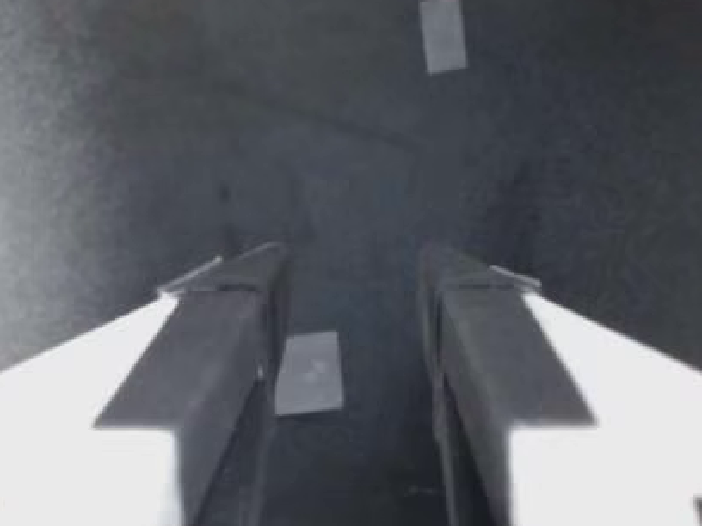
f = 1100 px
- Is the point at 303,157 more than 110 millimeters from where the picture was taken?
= yes
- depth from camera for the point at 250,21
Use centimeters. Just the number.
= 28.1
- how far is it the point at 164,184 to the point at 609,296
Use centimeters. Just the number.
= 11.4
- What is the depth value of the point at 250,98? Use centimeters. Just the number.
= 27.8
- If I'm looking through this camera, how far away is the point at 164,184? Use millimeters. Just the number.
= 278
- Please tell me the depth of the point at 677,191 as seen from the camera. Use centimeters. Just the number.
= 26.3
